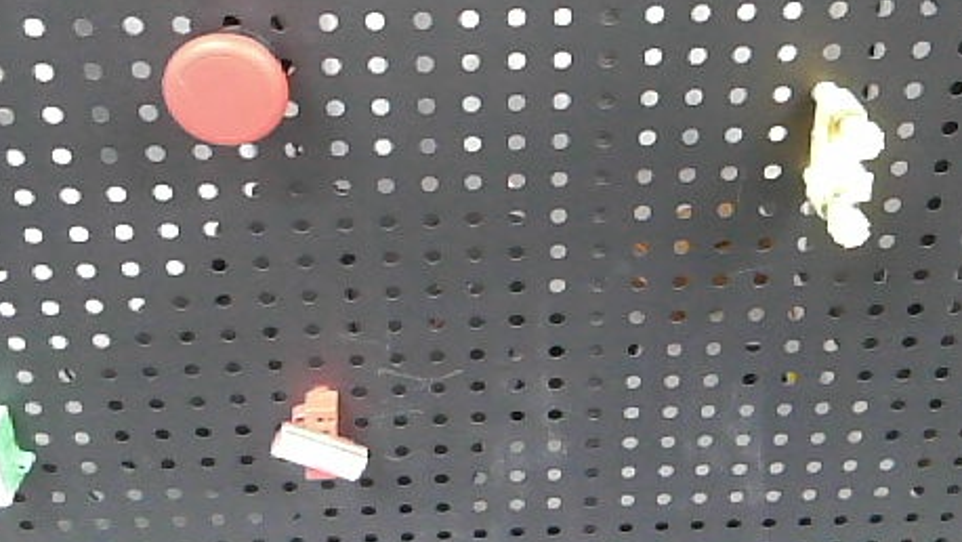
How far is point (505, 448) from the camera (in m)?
0.432
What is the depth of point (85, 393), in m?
0.408
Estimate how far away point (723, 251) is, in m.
0.395
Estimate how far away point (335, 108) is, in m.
0.359
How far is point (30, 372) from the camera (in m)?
0.403
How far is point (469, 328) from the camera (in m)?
0.406
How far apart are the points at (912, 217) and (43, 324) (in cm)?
33.4
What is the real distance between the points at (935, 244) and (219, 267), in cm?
27.5
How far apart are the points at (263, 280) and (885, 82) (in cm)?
23.9
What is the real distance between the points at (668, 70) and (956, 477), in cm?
23.8
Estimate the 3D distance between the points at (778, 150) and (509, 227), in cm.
10.3
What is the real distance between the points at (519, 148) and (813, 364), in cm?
15.7
